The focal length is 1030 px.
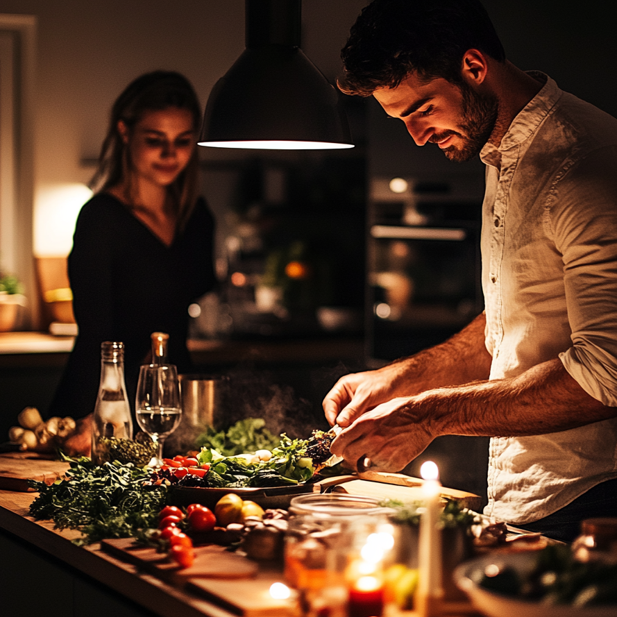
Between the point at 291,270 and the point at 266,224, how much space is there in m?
0.38

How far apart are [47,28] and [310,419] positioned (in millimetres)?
2854

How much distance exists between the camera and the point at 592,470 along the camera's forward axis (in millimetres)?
1831

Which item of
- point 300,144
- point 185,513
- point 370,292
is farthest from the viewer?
point 370,292

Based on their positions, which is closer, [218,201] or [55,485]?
[55,485]

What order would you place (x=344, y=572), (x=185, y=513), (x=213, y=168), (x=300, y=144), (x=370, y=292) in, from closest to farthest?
(x=344, y=572), (x=185, y=513), (x=300, y=144), (x=370, y=292), (x=213, y=168)

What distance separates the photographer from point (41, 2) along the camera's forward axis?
14.7 feet

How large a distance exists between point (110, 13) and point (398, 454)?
347 centimetres

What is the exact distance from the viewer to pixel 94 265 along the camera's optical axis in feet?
9.63

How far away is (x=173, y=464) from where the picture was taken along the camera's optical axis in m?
1.98

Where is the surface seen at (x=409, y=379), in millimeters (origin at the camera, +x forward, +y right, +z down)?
(2186, 215, 152)

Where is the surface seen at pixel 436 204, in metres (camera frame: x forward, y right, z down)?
(3.91, 0.49, -0.40)

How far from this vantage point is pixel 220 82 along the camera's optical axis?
2.00m

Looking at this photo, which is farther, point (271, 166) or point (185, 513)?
point (271, 166)

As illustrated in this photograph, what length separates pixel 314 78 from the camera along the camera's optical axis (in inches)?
78.2

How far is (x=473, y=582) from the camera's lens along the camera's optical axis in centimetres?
118

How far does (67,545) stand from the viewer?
164cm

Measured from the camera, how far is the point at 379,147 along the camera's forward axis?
4.09 m

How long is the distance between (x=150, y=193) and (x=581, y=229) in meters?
1.83

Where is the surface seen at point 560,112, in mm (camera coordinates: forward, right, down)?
(1868, 459, -357)

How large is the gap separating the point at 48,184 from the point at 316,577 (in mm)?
3585

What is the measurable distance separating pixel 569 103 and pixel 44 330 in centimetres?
322

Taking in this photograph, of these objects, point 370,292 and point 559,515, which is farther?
point 370,292
